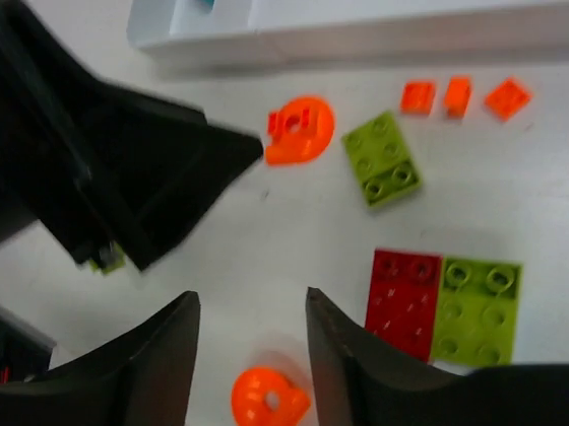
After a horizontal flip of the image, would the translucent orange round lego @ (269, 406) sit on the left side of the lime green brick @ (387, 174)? no
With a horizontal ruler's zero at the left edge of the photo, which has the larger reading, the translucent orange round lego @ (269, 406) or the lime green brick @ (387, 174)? the lime green brick
